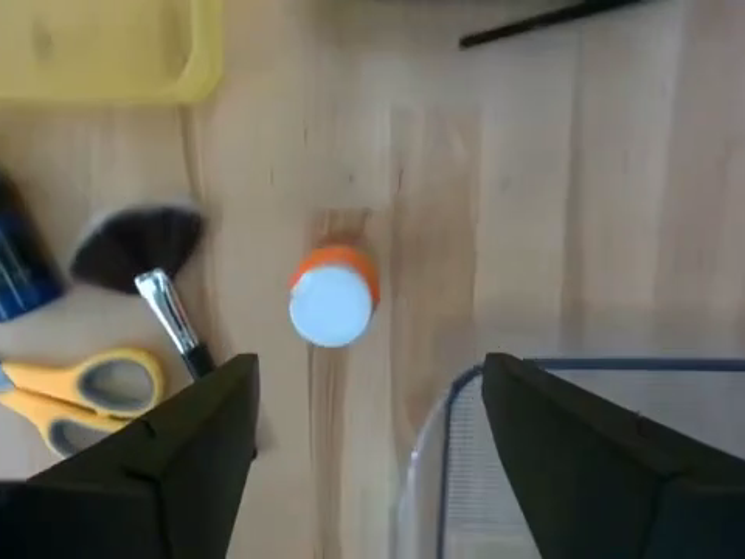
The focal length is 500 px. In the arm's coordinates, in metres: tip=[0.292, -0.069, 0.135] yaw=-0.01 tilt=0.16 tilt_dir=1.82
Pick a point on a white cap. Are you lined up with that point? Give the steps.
White cap: at (329, 295)
Where the gripper would land: (368, 313)
Error right in the image ~ -0.013 m
Error up in the image ~ 0.006 m
Image right, in the arm's axes = (cos(yaw), sin(yaw)) = (cos(-0.01), sin(-0.01)) = (1.000, -0.010)
Image up, in the arm's axes = (-sin(yaw), cos(yaw)) = (0.010, 1.000)
Move = error right * image right + error up * image up = -0.013 * (1.000, -0.010) + 0.006 * (0.010, 1.000) = (-0.013, 0.006) m
New position = tip + move = (0.292, -0.069) + (-0.013, 0.006) = (0.279, -0.063) m
Distance to move = sqrt((-0.013)**2 + 0.006**2) = 0.014 m
Lined up (within 0.02 m)? 0.014 < 0.02, so yes
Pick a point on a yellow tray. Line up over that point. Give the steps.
Yellow tray: at (81, 52)
Where the gripper would land: (368, 313)
Error right in the image ~ -0.138 m
Error up in the image ~ 0.107 m
Image right, in the arm's axes = (cos(yaw), sin(yaw)) = (cos(-0.01), sin(-0.01)) = (1.000, -0.010)
Image up, in the arm's axes = (-sin(yaw), cos(yaw)) = (0.010, 1.000)
Move = error right * image right + error up * image up = -0.138 * (1.000, -0.010) + 0.107 * (0.010, 1.000) = (-0.137, 0.108) m
New position = tip + move = (0.292, -0.069) + (-0.137, 0.108) = (0.155, 0.039) m
Distance to move = sqrt((-0.137)**2 + 0.108**2) = 0.174 m
Lined up to begin with (within 0.02 m)? 0.174 >= 0.02, so no
